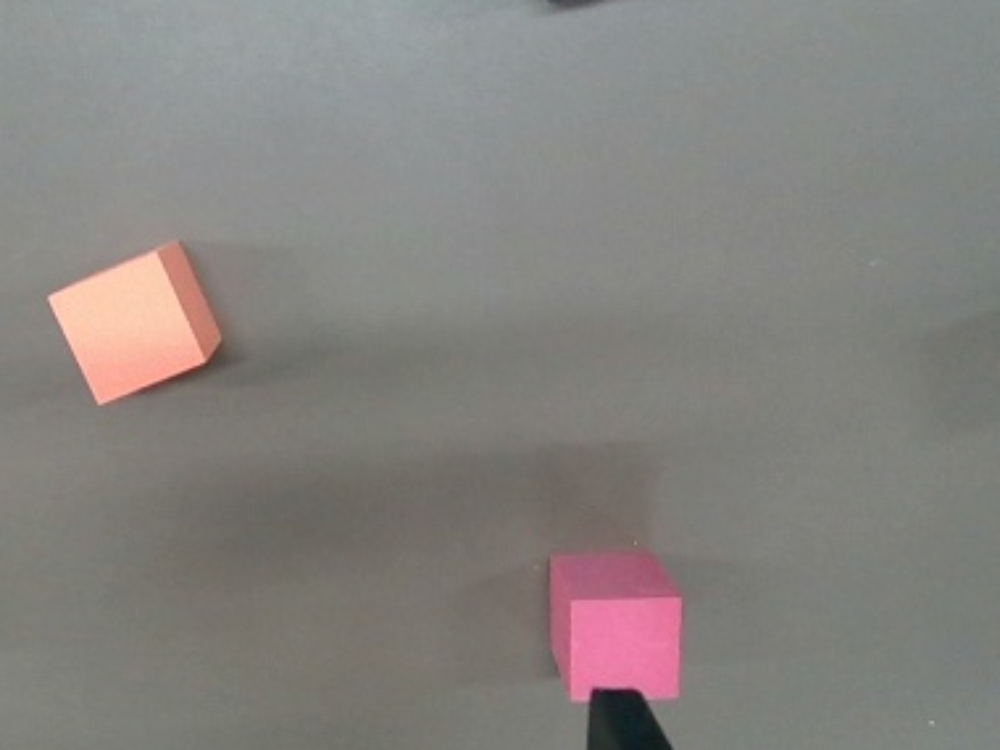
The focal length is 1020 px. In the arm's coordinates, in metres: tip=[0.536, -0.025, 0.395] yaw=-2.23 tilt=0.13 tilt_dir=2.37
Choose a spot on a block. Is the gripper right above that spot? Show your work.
Block: at (140, 327)
Where the gripper would land: (346, 279)
Gap right in the picture: about -0.099 m
Gap up in the picture: about -0.011 m
Picture right, in the arm's axes = (cos(yaw), sin(yaw)) = (cos(-2.23), sin(-2.23)) = (-0.612, -0.790)
Picture up, in the arm's axes = (-sin(yaw), cos(yaw)) = (0.790, -0.612)
Move = gap right * picture right + gap up * picture up = -0.099 * (-0.612, -0.790) + (-0.011) * (0.790, -0.612) = (0.052, 0.085) m
Target = tip + move = (0.536, -0.025) + (0.052, 0.085) = (0.588, 0.060) m
Length of the move = sqrt(0.052^2 + 0.085^2) = 0.100 m
Lined up (within 0.02 m)? 0.100 >= 0.02, so no
